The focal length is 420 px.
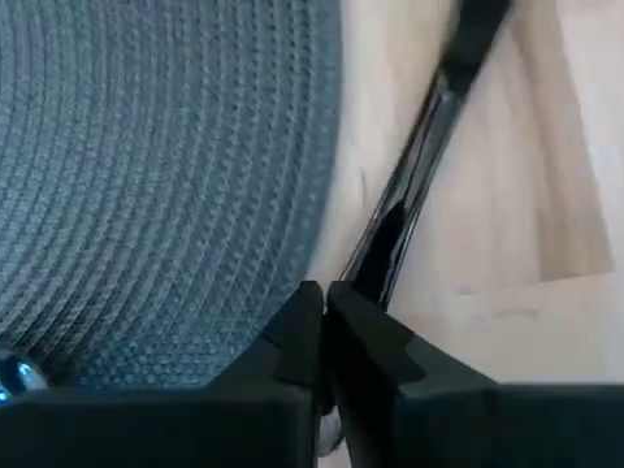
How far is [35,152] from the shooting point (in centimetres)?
12.2

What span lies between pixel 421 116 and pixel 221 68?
0.057m

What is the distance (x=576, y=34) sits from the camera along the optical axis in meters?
0.112

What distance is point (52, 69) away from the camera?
0.123 metres

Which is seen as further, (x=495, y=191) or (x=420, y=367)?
(x=495, y=191)

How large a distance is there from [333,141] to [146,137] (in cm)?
5.4

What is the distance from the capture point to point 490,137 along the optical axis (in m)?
0.114

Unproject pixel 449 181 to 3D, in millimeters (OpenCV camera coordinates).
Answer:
(36, -14, 114)

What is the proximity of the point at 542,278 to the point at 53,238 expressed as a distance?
0.450ft

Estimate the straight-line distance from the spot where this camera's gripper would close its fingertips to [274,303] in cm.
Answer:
1.4

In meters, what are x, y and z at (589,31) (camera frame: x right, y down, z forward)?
(0.070, -0.051, 0.112)

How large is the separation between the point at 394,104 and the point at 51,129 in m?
0.102

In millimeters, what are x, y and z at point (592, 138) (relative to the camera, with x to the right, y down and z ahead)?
(70, -24, 111)

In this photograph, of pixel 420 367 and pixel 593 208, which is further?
pixel 593 208

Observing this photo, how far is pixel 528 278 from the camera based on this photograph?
0.112 m

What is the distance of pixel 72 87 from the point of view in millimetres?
122

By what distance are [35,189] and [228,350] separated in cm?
7.6

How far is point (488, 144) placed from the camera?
11.4 cm

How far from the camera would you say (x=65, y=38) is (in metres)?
0.122

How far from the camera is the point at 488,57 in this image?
0.376 ft

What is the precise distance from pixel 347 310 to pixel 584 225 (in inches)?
2.67

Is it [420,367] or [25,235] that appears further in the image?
[25,235]

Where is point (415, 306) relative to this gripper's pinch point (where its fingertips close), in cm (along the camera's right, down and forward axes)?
(2.5, 0.0, 0.4)

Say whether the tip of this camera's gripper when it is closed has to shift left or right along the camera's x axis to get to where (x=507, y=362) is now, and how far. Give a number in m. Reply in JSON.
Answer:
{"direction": "right", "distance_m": 0.048}
